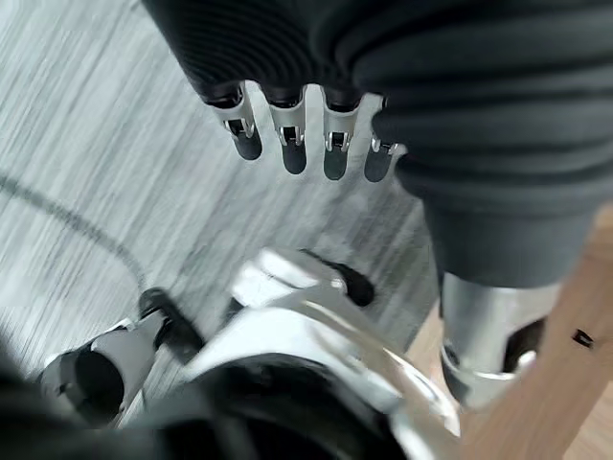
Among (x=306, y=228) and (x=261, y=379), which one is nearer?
(x=261, y=379)

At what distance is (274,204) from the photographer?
610mm

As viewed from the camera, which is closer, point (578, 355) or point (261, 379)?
point (261, 379)

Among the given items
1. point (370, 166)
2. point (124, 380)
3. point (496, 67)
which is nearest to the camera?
point (496, 67)

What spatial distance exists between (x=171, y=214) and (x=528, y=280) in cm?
64.8

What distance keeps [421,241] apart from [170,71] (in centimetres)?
61.1

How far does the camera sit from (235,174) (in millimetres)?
609

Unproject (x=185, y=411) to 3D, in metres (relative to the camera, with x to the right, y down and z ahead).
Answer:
(-0.050, 0.064, 0.118)

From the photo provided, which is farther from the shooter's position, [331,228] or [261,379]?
[331,228]

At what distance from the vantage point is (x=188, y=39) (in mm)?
65

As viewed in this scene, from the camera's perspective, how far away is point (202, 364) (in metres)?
0.160

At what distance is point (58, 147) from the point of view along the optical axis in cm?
60.8

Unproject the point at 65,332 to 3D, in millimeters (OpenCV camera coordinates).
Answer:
(-505, 173, 617)

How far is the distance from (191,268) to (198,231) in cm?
7.8

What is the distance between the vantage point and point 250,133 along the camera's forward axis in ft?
0.491

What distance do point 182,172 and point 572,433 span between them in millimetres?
889

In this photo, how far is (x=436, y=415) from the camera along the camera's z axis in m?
0.165

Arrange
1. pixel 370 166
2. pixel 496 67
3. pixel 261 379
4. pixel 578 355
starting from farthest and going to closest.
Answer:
pixel 578 355
pixel 370 166
pixel 261 379
pixel 496 67

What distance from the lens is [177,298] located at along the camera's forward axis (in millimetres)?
615

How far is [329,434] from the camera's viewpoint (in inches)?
4.85

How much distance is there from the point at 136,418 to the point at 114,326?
60.5 centimetres

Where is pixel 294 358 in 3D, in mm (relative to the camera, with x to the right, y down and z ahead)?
(-10, 58, 157)

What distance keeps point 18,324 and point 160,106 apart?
1.744 feet
